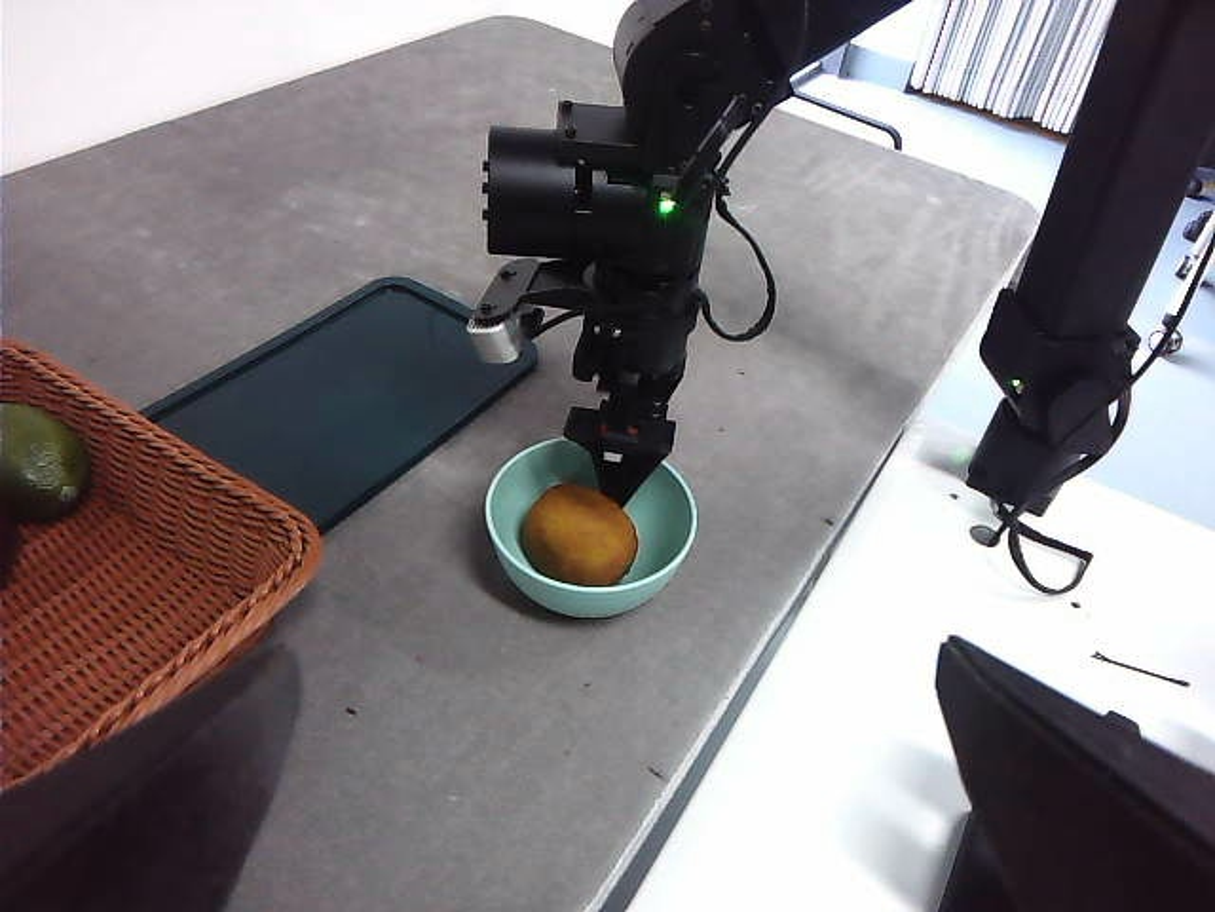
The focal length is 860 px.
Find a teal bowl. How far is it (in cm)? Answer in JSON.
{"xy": [505, 561], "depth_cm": 47.2}
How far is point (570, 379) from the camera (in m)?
0.655
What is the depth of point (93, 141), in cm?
83.7
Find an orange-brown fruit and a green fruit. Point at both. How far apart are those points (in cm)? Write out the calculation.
Orange-brown fruit: pixel (581, 534), depth ≈ 48.7 cm
Green fruit: pixel (38, 462), depth ≈ 46.5 cm
Offset across the image ≈ 29.3 cm
Depth offset = 48.7 - 46.5 = 2.2 cm
Straight-line distance = sqrt(offset across the image^2 + depth offset^2) = sqrt(29.3^2 + 2.2^2) = 29.4 cm
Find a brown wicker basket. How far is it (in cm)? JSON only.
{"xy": [114, 570], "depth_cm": 47.4}
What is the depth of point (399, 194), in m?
0.827
